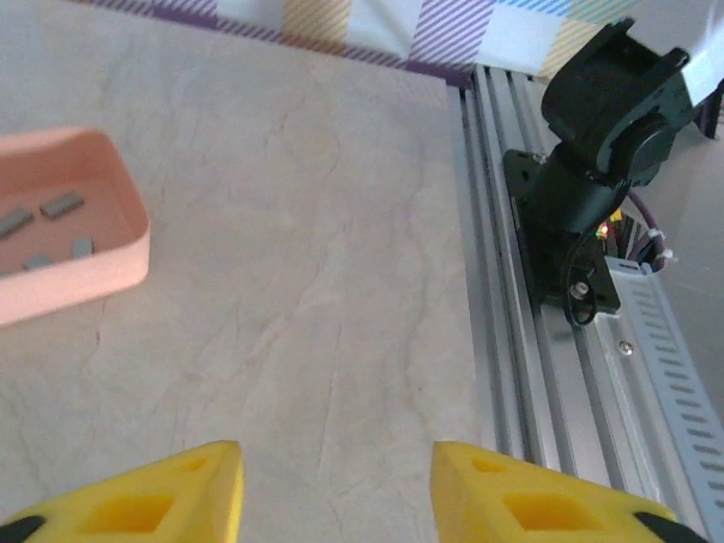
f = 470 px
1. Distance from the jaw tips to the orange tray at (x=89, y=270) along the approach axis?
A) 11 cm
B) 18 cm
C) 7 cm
B
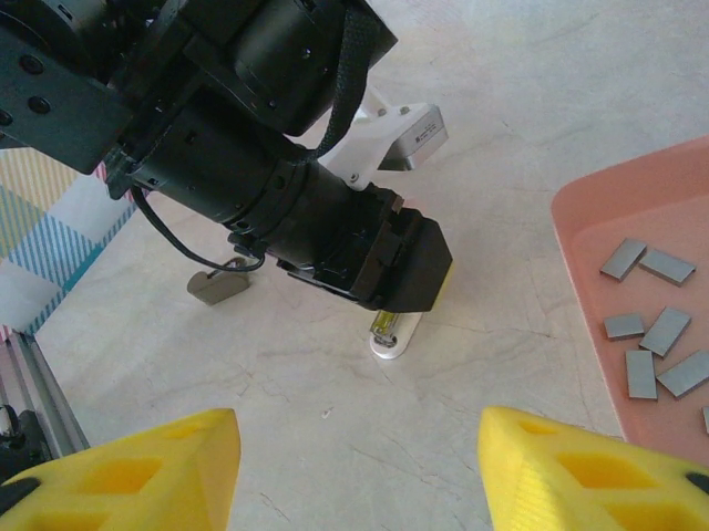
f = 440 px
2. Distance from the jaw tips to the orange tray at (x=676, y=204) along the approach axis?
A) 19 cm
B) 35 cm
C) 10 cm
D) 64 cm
A
